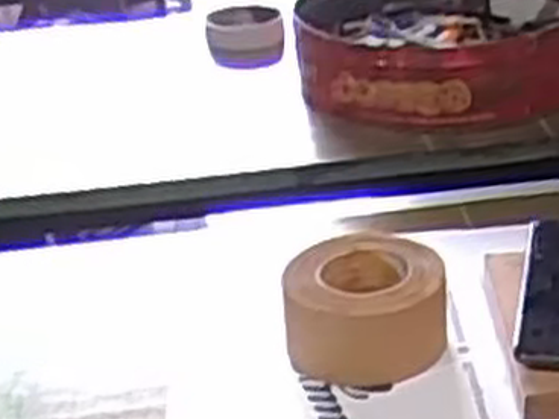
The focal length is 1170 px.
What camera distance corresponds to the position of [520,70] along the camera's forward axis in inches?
36.68

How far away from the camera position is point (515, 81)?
3.068 feet

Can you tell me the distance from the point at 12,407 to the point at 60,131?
2.763ft

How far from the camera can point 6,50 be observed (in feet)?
4.293

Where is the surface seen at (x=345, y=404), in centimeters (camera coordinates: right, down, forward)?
(3.6, 10.8, 64.6)

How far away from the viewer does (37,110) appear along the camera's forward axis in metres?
1.435

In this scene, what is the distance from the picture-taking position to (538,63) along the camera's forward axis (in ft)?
3.077

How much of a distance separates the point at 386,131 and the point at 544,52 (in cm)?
14.5

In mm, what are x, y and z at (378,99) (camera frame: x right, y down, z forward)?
(80, -89, 944)

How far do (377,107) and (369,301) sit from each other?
337 millimetres

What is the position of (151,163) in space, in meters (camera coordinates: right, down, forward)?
(-0.162, -0.059, 1.526)

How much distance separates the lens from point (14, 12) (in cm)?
154.5

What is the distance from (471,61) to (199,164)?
0.673 meters

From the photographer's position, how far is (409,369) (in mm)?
665

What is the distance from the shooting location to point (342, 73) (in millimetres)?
972

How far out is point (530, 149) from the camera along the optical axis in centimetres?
95.1
